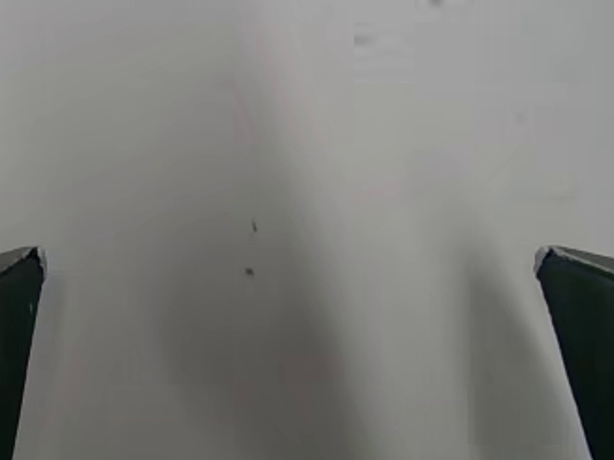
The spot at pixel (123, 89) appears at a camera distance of 12.8 cm.
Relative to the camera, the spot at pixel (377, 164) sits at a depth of 12.8 cm.
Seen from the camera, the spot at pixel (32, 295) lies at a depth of 9.3 cm.
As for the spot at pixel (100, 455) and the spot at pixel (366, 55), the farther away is the spot at pixel (366, 55).
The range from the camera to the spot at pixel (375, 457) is 10.5 cm.
